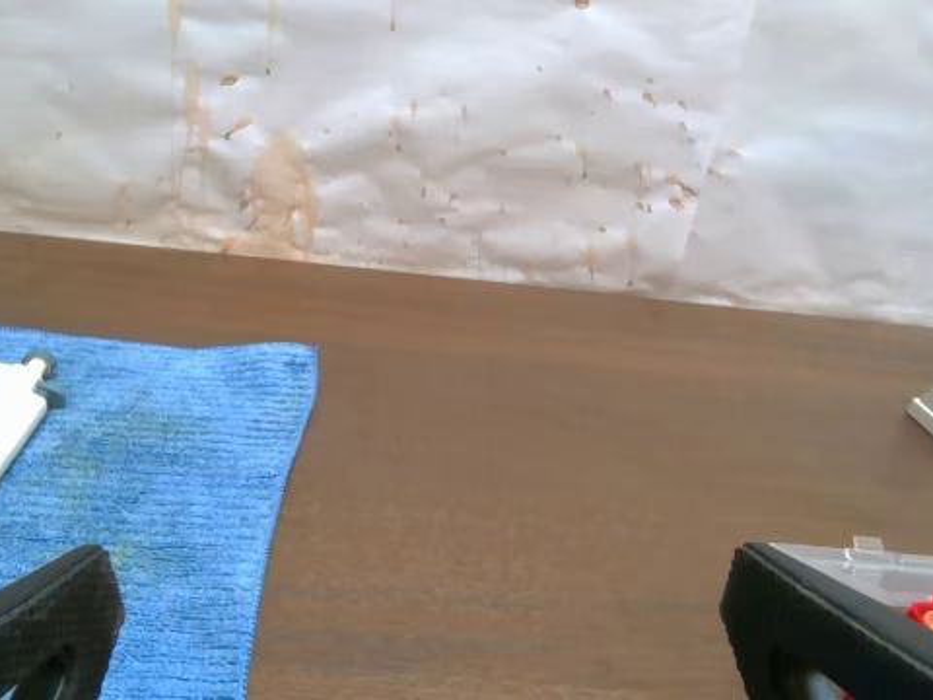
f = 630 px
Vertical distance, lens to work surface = 24.8 centimetres
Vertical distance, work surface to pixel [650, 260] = 3.6 centimetres
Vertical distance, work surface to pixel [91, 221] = 1.6 centimetres
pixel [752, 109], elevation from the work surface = 18.0 centimetres
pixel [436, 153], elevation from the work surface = 11.3 centimetres
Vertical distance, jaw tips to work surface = 16.8 centimetres
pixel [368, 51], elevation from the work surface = 19.0 centimetres
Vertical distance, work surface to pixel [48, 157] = 7.1 centimetres
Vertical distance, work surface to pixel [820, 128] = 17.1 centimetres
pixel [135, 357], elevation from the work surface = 0.0 centimetres
